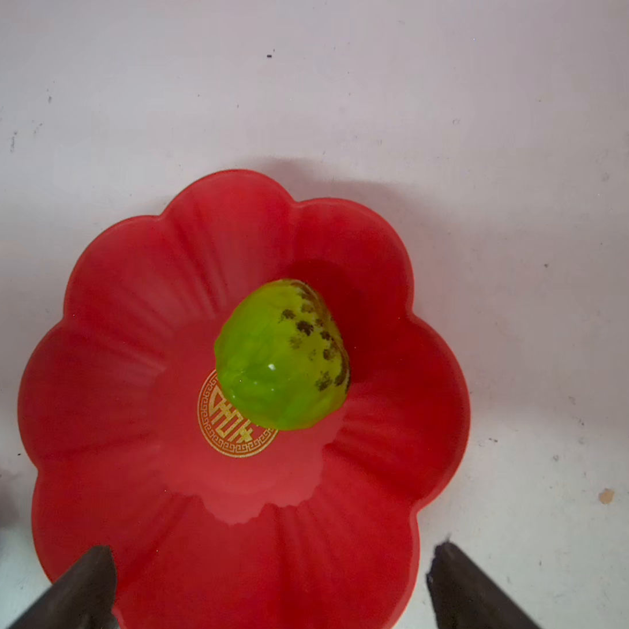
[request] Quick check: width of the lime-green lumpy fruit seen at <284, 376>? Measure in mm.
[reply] 66 mm
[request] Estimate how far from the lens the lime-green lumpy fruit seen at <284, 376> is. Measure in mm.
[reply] 179 mm
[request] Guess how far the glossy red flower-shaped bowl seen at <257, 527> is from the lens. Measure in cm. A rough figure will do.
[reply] 24 cm
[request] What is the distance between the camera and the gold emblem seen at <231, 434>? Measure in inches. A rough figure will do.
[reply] 10 in
